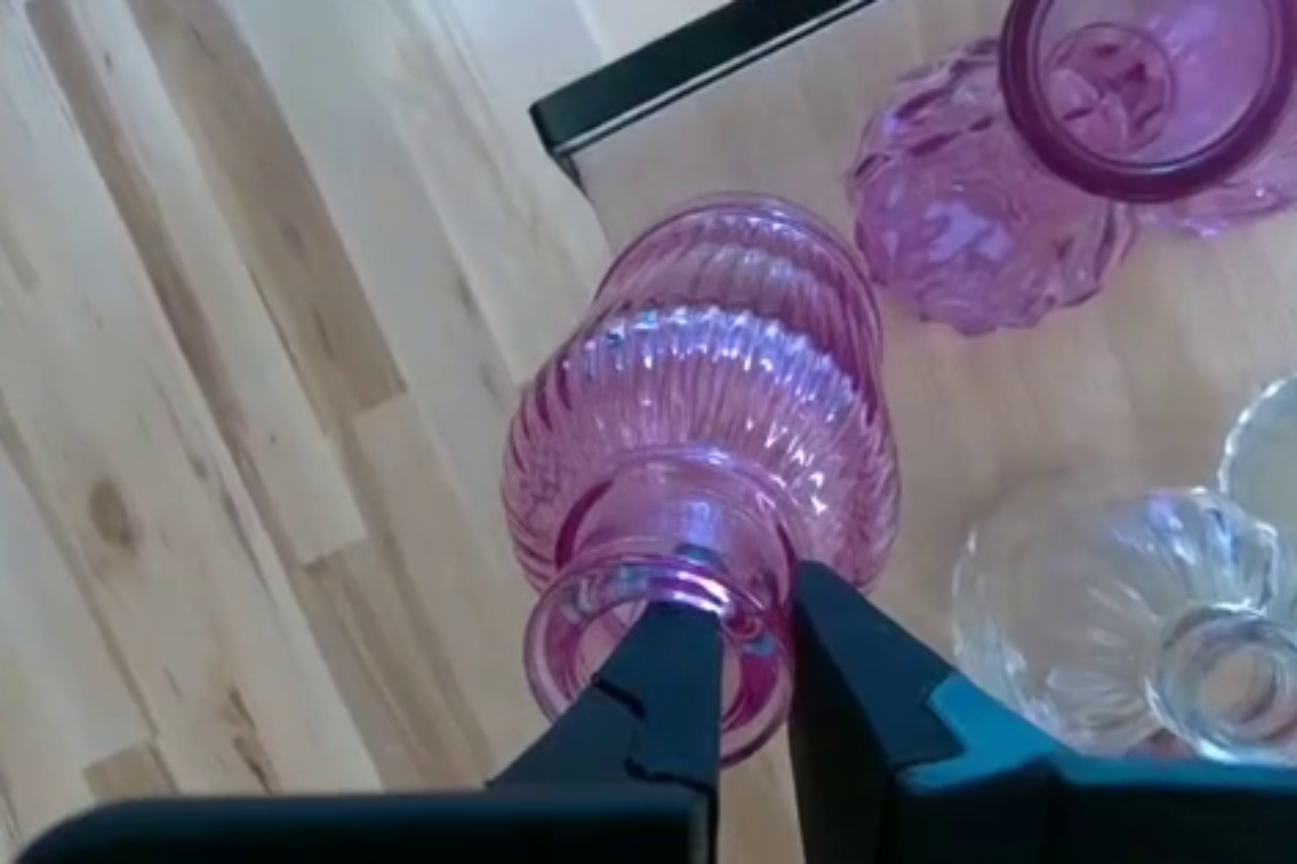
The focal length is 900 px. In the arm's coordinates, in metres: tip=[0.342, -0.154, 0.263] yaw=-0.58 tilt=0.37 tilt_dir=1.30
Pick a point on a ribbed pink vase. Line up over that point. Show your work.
Ribbed pink vase: at (702, 440)
Spot straight below the gripper: (762, 490)
Gap right in the image ≈ -0.006 m
Gap up in the image ≈ 0.020 m
Image right, in the arm's axes = (cos(yaw), sin(yaw)) = (cos(-0.58), sin(-0.58)) = (0.836, -0.548)
Image up, in the arm's axes = (-sin(yaw), cos(yaw)) = (0.548, 0.836)
Move = gap right × image right + gap up × image up = -0.006 × (0.836, -0.548) + 0.020 × (0.548, 0.836) = (0.006, 0.020) m
Goal = tip + move = (0.342, -0.154) + (0.006, 0.020) = (0.348, -0.134) m
Length of the move = √(0.006² + 0.020²) = 0.021 m
Lined up already (within 0.02 m)? 0.021 ≥ 0.02, so no
